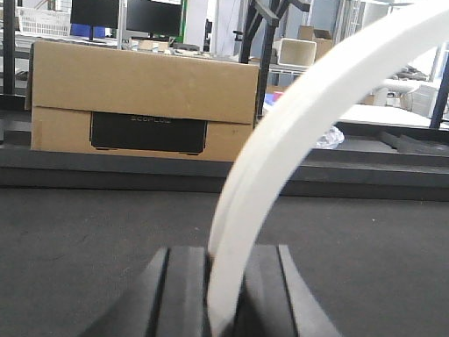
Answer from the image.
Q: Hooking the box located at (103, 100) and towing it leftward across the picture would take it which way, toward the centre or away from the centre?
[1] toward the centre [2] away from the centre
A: [2]
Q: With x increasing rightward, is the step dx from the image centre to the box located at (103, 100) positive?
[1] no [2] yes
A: [1]
